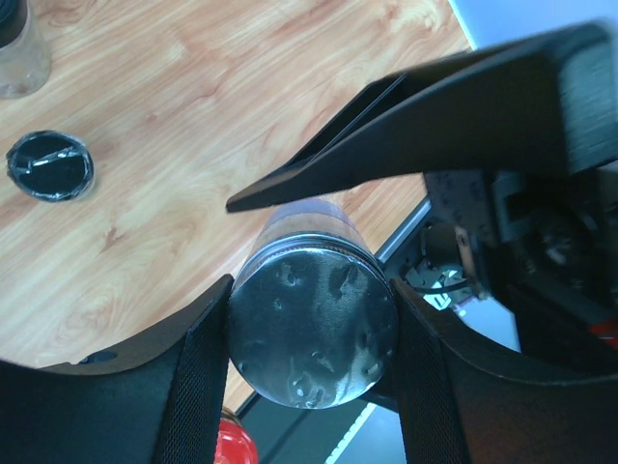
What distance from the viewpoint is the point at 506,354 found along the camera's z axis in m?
0.075

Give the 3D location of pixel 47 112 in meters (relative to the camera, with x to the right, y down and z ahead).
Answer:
(-0.214, -0.098, 0.297)

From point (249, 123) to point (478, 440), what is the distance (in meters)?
0.357

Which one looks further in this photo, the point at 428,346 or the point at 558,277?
the point at 558,277

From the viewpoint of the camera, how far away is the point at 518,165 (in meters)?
0.073

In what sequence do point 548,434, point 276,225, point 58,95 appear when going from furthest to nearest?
point 58,95, point 276,225, point 548,434

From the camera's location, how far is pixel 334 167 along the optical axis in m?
0.110

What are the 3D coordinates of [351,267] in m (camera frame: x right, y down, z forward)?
(0.011, 0.010, 0.114)

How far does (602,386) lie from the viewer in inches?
1.60

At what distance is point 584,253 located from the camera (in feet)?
0.341

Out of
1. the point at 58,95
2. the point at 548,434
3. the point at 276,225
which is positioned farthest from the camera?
the point at 58,95

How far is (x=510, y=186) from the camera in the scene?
0.112 meters

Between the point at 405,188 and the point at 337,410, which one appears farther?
the point at 405,188

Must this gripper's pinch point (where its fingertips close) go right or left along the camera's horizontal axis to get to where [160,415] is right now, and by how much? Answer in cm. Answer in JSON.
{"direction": "left", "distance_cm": 2.7}

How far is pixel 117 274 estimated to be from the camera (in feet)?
1.062

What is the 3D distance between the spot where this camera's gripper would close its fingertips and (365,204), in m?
0.307

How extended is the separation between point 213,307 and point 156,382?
0.137ft

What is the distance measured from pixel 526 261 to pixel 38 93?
356 mm

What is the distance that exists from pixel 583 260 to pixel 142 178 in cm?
32.7

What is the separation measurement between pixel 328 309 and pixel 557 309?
0.219 feet

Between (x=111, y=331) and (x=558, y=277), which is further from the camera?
(x=111, y=331)

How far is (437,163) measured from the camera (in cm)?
8.8

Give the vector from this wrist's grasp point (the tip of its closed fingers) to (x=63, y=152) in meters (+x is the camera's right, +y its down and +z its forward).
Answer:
(-0.144, -0.068, 0.066)

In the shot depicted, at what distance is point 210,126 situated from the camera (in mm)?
358

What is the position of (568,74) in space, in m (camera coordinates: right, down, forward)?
(0.041, -0.026, 0.061)

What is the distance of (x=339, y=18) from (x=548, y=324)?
41.4 cm

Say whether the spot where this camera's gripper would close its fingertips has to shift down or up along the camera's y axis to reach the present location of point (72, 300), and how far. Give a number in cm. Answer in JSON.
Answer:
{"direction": "down", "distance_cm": 3.3}
